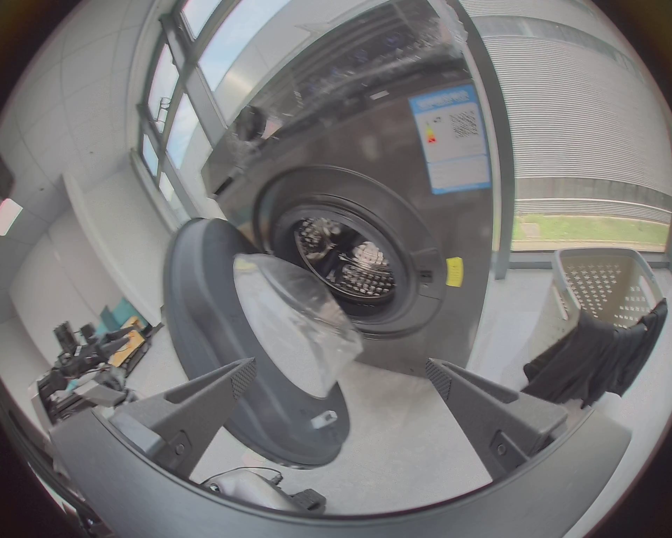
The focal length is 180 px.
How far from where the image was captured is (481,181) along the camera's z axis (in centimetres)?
15.2

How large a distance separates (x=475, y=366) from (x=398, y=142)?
680mm

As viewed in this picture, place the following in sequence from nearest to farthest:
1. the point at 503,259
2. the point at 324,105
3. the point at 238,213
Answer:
the point at 324,105 < the point at 238,213 < the point at 503,259

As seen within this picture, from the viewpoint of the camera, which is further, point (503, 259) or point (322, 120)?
point (503, 259)

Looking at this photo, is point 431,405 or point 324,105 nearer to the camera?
point 324,105

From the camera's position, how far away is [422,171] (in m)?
0.178

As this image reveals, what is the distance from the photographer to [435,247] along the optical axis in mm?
229

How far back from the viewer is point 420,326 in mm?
344

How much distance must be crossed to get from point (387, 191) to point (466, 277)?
168 mm

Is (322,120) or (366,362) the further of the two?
(366,362)

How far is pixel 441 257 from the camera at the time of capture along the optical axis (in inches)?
9.23

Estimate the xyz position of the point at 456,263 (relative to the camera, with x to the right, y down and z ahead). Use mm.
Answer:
(168, -7, 228)

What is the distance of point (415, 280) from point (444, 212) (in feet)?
0.405

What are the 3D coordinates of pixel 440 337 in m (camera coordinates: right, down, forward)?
(0.220, 0.144, 0.338)

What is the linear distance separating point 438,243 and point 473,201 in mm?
73

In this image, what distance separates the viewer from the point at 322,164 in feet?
0.746

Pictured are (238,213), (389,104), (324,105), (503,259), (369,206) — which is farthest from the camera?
(503,259)

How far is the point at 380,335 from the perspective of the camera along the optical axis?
44.1cm

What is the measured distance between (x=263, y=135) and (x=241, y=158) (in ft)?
0.261

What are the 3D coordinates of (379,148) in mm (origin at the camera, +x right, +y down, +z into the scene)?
(49, -138, 183)

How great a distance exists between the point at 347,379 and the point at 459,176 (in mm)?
712

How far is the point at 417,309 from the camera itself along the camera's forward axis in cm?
31.8

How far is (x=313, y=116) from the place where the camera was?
0.182 meters
